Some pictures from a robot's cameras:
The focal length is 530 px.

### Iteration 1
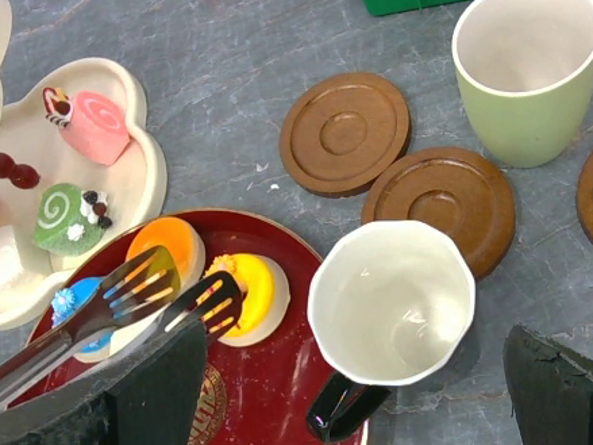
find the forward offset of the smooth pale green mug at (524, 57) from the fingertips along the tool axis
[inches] 9.9 inches
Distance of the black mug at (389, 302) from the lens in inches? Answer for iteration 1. 12.6 inches

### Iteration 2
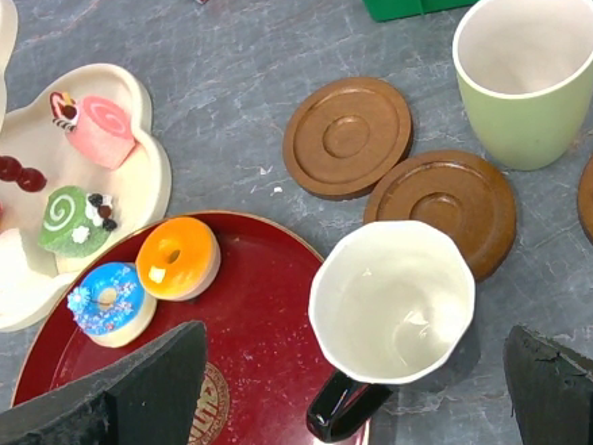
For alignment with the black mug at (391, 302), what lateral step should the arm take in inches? 0.7 inches right

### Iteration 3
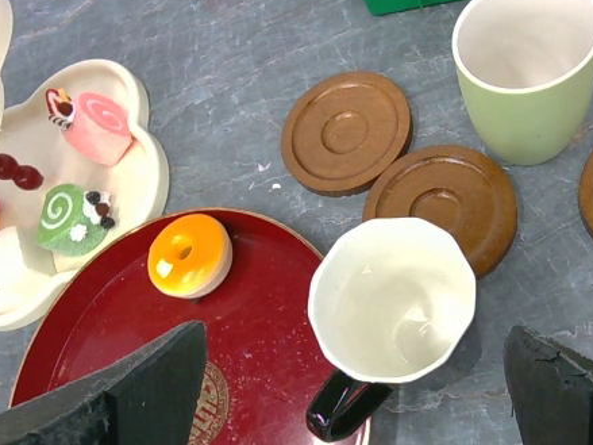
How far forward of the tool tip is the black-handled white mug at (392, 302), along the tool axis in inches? 3.0 inches

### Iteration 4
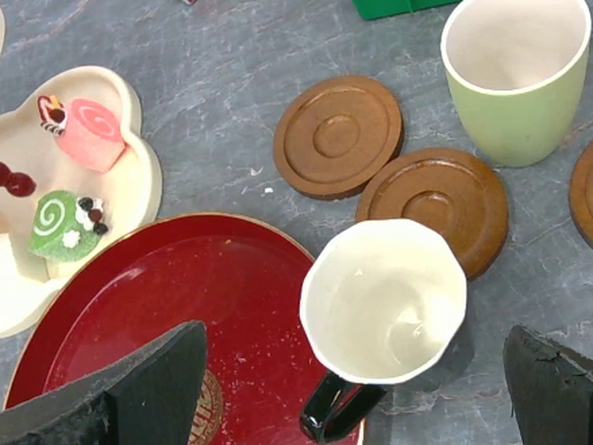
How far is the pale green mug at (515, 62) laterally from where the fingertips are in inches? 4.3 inches right
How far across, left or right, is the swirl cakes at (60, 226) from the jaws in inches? 9.8 inches left
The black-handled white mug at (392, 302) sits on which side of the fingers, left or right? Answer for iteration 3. Right
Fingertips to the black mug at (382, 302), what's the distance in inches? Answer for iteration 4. 4.8 inches
